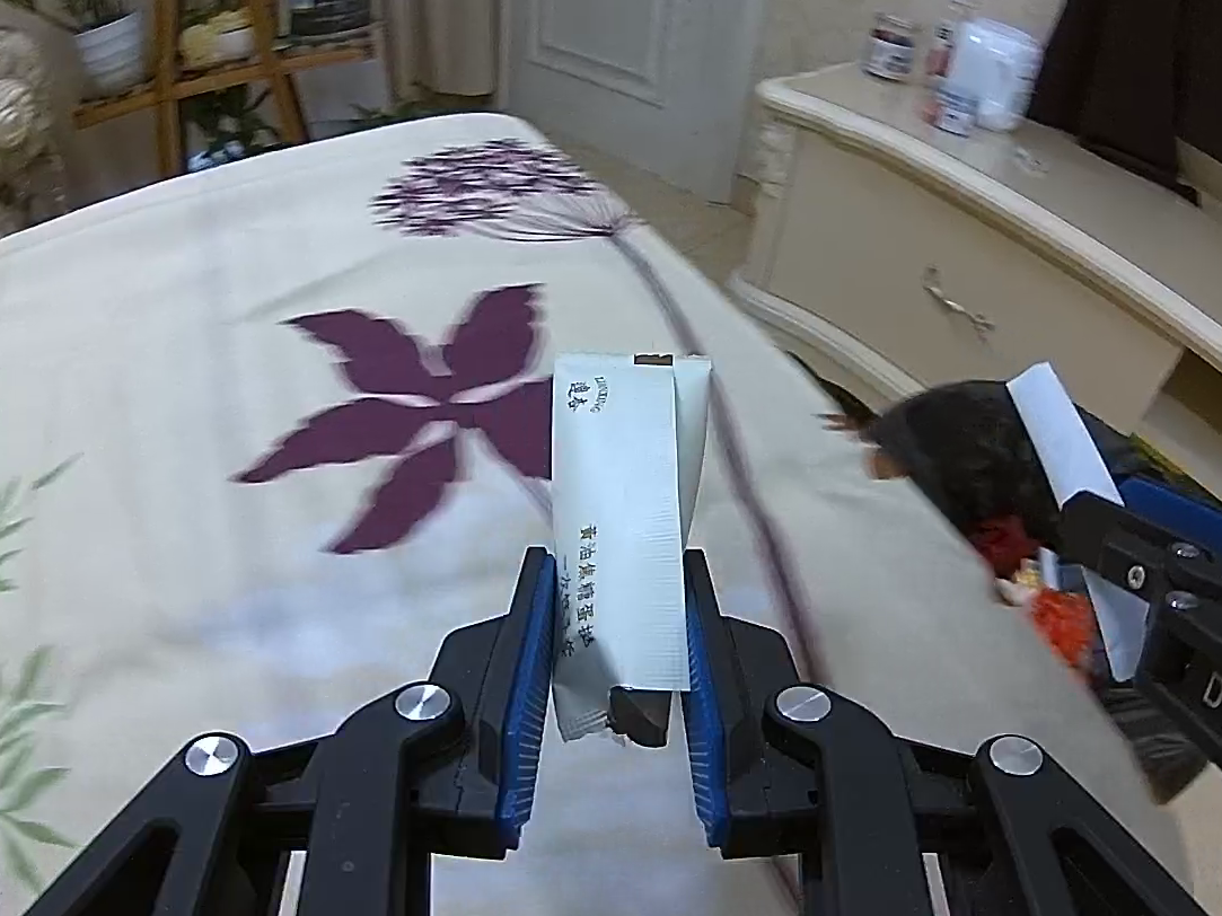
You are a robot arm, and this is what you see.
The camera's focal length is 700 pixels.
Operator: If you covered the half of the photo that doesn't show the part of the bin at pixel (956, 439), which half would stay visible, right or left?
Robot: Right.
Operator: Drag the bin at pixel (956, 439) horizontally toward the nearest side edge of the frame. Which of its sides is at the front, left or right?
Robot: Right.
